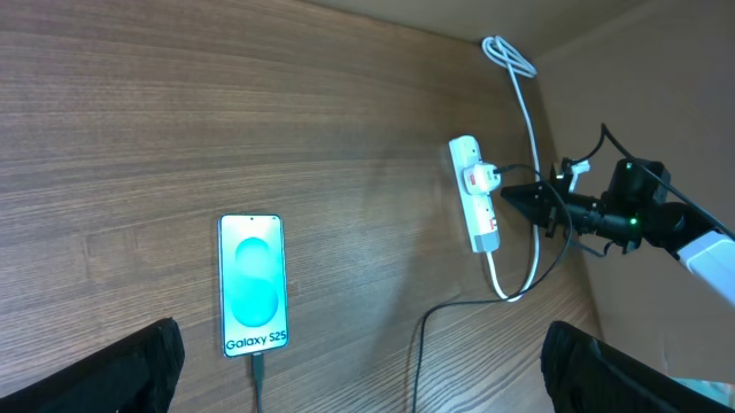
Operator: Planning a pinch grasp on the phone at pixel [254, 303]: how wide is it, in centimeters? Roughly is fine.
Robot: Around 7 centimeters
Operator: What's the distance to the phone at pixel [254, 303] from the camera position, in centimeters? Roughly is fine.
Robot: Around 39 centimeters
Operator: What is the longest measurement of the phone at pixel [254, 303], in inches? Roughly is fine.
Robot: Around 6 inches
